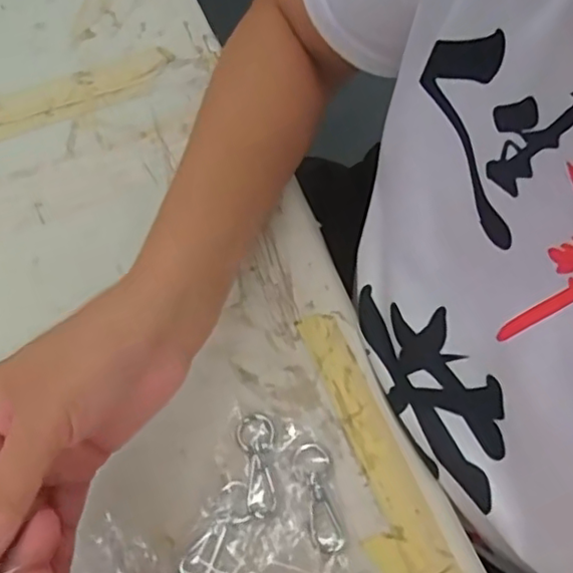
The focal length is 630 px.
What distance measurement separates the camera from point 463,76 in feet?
0.89

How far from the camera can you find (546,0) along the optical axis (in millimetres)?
227

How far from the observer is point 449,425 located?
1.132ft

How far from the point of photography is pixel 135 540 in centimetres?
34.9

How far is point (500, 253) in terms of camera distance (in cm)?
29.2

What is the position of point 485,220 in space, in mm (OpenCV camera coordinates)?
(92, -31, 290)

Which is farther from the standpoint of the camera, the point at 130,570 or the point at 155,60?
the point at 155,60

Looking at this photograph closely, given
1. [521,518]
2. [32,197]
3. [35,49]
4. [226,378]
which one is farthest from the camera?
[35,49]

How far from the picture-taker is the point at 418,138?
1.024ft

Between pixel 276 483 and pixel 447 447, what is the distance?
9.7cm

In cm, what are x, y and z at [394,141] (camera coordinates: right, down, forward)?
(5.9, -7.9, 33.9)

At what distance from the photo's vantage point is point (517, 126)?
9.98 inches

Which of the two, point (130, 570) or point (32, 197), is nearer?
point (130, 570)

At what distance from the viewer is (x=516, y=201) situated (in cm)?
27.2

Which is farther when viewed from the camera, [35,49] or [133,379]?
[35,49]

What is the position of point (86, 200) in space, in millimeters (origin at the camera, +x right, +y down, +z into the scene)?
(-142, -62, 440)

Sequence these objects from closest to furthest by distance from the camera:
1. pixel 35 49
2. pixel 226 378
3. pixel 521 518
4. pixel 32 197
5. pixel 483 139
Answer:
1. pixel 483 139
2. pixel 521 518
3. pixel 226 378
4. pixel 32 197
5. pixel 35 49

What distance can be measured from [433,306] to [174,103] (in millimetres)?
259

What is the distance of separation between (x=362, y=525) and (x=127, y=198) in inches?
10.24

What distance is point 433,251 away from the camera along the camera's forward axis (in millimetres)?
325

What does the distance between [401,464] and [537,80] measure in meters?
0.22

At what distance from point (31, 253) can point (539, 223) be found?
323mm

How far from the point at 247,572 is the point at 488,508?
0.426 ft
